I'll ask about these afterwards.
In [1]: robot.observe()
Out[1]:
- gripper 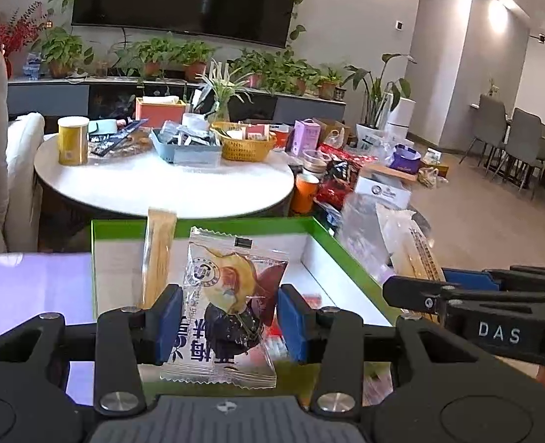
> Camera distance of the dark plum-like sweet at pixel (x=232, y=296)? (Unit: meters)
0.138 meters.
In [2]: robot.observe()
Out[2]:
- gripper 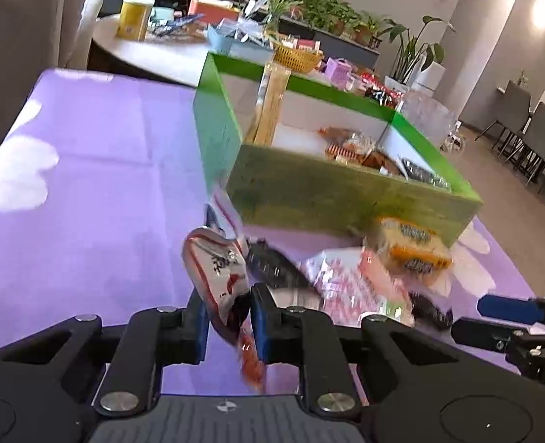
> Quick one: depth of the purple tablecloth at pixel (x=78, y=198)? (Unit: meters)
0.229 meters.
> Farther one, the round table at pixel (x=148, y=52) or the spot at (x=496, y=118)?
The spot at (x=496, y=118).
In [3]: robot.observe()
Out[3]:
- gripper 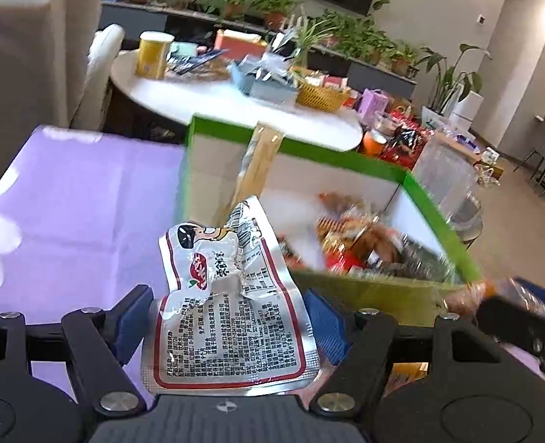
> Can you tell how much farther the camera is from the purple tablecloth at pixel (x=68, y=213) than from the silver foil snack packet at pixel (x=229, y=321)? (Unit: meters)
0.151 meters.
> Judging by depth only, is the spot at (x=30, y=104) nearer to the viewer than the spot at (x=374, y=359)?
No.
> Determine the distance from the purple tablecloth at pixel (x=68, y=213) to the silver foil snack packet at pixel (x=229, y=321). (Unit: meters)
0.224 meters.
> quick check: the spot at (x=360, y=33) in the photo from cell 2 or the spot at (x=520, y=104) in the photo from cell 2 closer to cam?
The spot at (x=360, y=33) in the photo from cell 2.
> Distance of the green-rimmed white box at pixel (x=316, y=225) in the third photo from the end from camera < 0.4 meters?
No.
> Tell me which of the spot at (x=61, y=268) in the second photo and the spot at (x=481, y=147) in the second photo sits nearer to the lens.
The spot at (x=61, y=268) in the second photo.
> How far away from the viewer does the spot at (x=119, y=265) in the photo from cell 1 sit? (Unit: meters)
0.374 meters.
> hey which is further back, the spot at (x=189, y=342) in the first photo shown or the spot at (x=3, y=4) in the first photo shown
The spot at (x=3, y=4) in the first photo shown.
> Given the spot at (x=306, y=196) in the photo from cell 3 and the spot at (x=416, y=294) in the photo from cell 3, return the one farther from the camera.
The spot at (x=306, y=196) in the photo from cell 3.
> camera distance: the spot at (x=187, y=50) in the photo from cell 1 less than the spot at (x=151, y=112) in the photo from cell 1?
No.
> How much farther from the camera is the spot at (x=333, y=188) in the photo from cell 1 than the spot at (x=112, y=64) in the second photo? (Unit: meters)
0.361 meters.
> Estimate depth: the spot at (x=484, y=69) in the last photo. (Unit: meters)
3.327 meters.
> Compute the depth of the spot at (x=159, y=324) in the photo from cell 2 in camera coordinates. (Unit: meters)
0.091 meters.
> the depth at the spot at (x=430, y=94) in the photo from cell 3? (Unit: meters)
2.987 meters.
